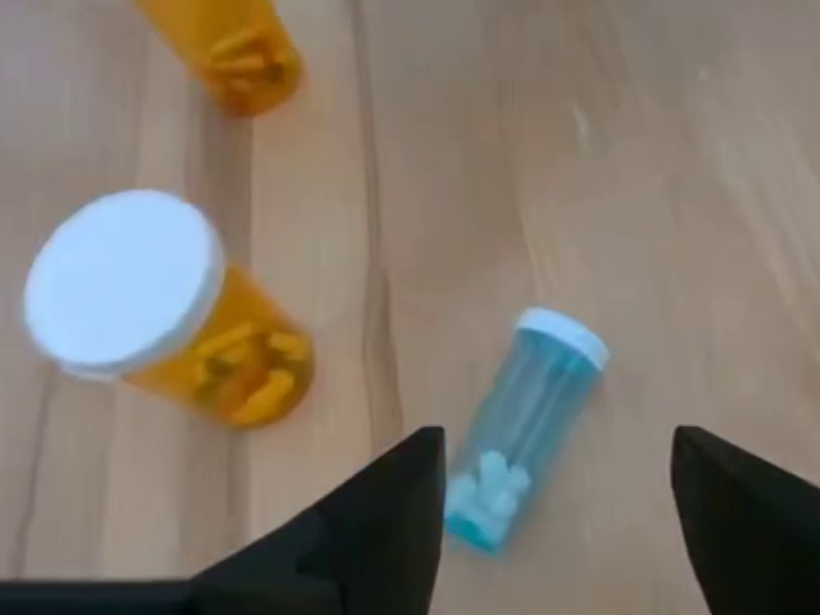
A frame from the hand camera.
Between the white cap near (124, 281) and the blue bottle near (557, 358), the one that comes first in depth is the white cap.
The true width of the blue bottle near (557, 358) is two centimetres.
The estimated length of the blue bottle near (557, 358) is six centimetres.
The span of the white cap near (124, 281) from edge to edge is four centimetres.
